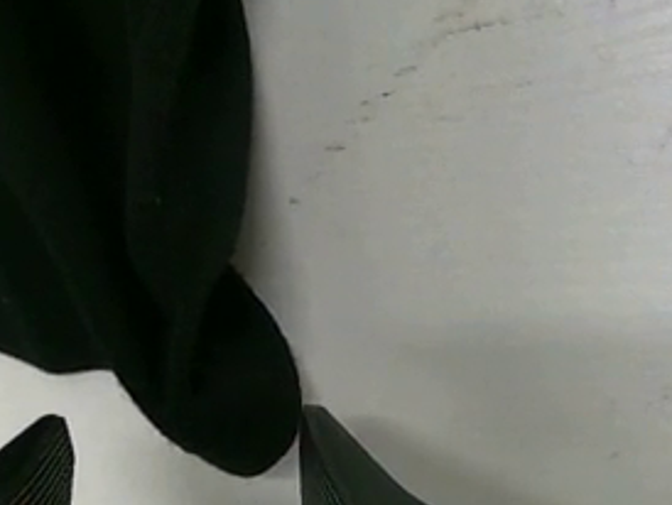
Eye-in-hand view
<question>the point at <570, 285> further than 8.9 cm from cam</question>
<answer>yes</answer>
<question>How far does the point at <609, 493> lie from the point of view of this shot?</question>
<answer>14.9 cm</answer>
<question>how far behind the point at <324, 427>, depth-wise, is the point at <484, 491>?</question>
<answer>2.2 cm</answer>
<question>If I'm looking through this camera, how far away is the point at <202, 454>?</question>
<answer>16.5 cm</answer>
<question>Tell me the distance from the viewpoint to the point at <670, 209>.</question>
<answer>14.4 cm</answer>
